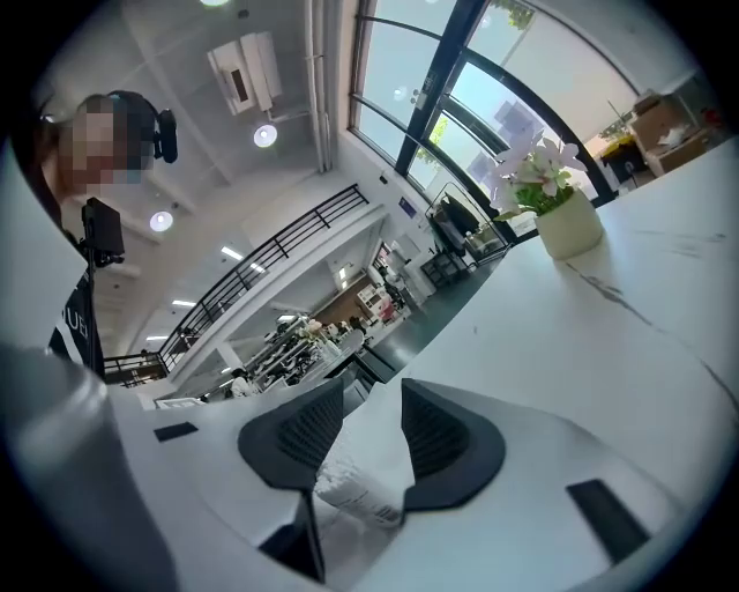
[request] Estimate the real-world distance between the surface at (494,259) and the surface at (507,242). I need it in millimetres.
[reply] 560 millimetres
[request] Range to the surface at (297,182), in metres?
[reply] 4.348 metres
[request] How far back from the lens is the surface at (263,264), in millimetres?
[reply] 4090 millimetres
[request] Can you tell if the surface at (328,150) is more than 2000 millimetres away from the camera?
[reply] yep
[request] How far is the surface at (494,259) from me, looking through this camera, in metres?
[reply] 2.912 metres
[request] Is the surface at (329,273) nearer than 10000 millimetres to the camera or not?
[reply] yep
